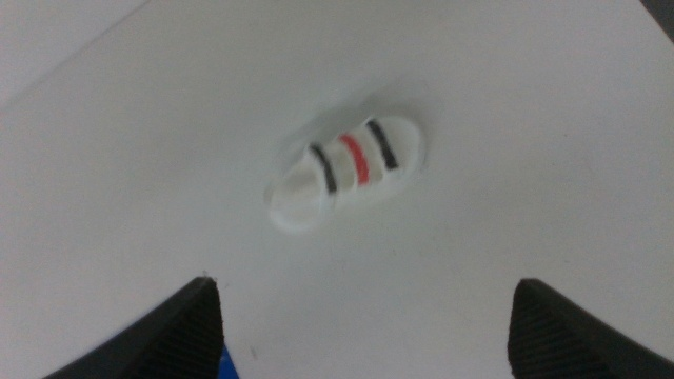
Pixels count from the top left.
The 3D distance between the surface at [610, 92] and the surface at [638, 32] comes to 4.8cm.
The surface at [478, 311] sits 31.9cm from the camera.
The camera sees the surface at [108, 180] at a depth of 45.0cm.
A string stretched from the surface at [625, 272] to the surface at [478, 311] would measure 9.2cm.
